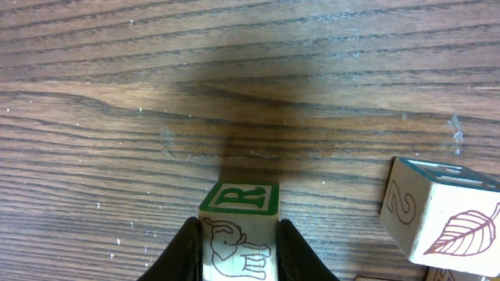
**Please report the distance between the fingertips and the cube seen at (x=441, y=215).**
0.066m

